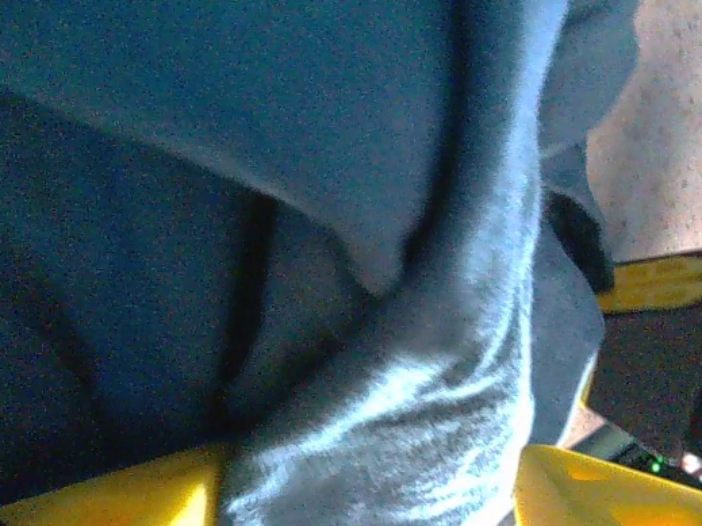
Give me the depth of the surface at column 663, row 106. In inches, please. 8 in from the camera.
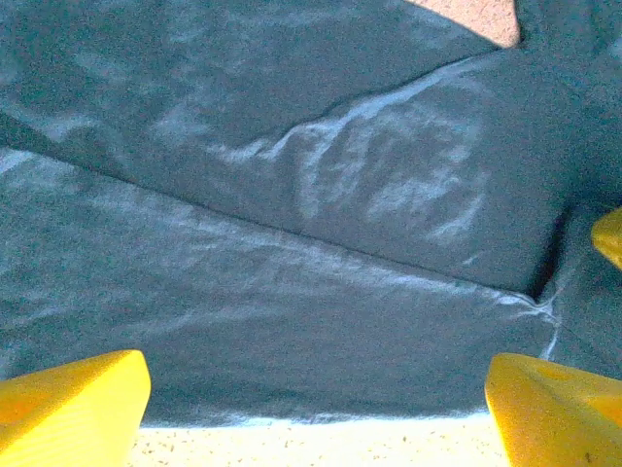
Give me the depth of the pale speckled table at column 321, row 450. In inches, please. 10 in from the camera.
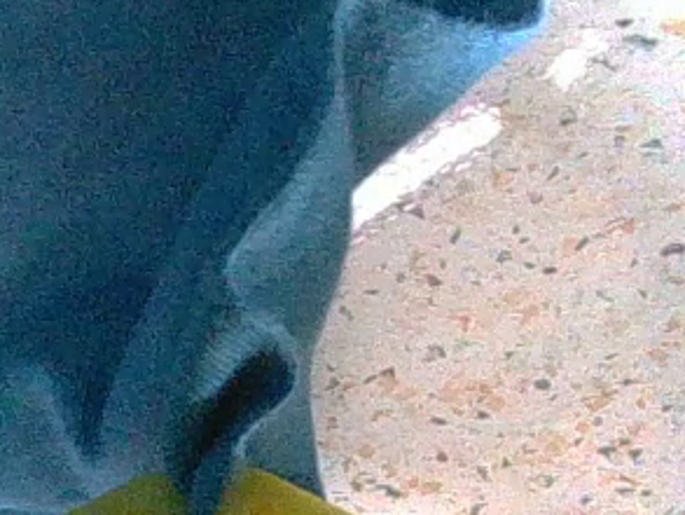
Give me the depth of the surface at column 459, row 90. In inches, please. 5 in from the camera.
